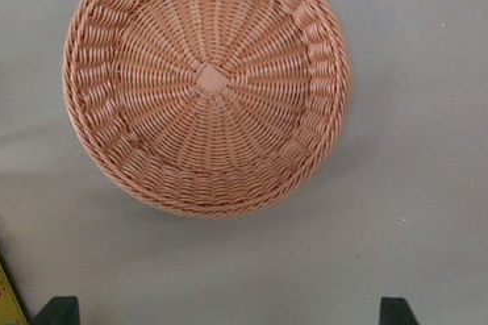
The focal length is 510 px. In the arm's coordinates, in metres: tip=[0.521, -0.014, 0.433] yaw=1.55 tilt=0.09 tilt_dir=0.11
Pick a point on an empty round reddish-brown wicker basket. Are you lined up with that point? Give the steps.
Empty round reddish-brown wicker basket: at (205, 73)
Going straight down, the gripper lands at: (254, 96)
Offset right in the picture ≈ -0.053 m
Offset up in the picture ≈ 0.027 m
Picture right, in the arm's axes = (cos(yaw), sin(yaw)) = (cos(1.55), sin(1.55)) = (0.021, 1.000)
Picture up, in the arm's axes = (-sin(yaw), cos(yaw)) = (-1.000, 0.021)
Move = offset right × picture right + offset up × picture up = -0.053 × (0.021, 1.000) + 0.027 × (-1.000, 0.021) = (-0.028, -0.052) m
Target = tip + move = (0.521, -0.014) + (-0.028, -0.052) = (0.493, -0.066) m
Distance to move = √((-0.028)² + (-0.052)²) = 0.059 m
Lined up (within 0.02 m)? 0.059 ≥ 0.02, so no
